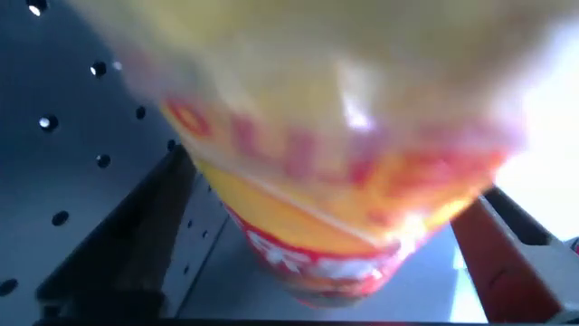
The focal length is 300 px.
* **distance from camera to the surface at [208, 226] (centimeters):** 20
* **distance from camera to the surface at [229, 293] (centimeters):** 19
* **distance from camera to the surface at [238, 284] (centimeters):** 19
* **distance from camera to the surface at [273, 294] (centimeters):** 19
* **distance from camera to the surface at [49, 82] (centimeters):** 9
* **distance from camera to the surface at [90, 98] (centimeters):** 11
